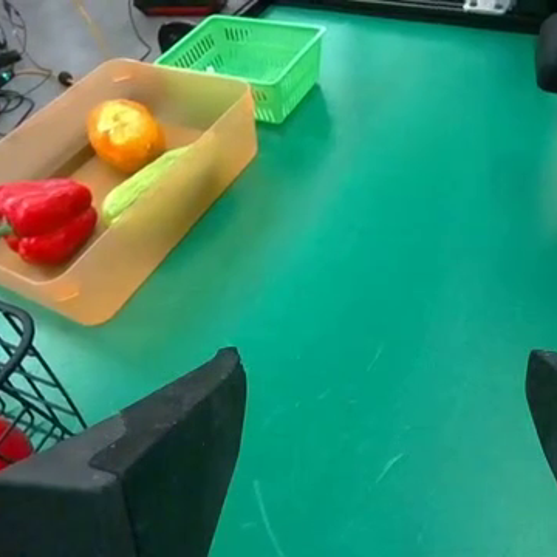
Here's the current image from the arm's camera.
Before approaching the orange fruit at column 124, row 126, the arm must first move eight inches left and one inch up.
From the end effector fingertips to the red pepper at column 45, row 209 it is fifteen inches.
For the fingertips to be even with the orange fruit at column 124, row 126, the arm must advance fifteen inches.
